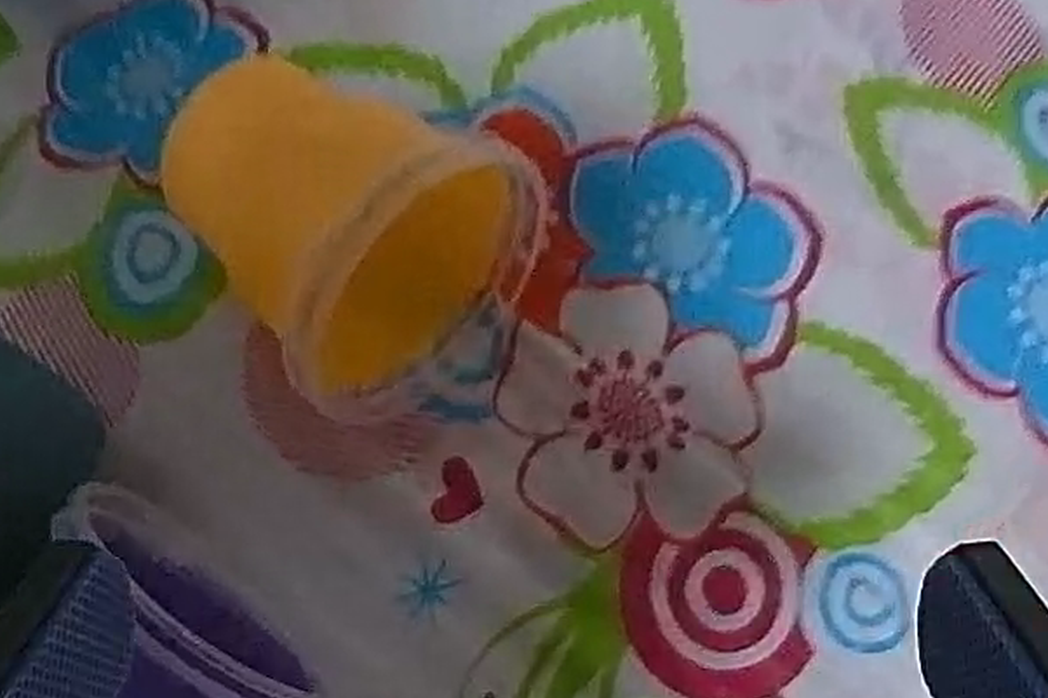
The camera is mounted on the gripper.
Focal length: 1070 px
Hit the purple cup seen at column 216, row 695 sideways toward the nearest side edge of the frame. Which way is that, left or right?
Left.

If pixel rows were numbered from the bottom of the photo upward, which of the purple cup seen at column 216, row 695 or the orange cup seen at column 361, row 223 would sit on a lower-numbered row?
The purple cup.

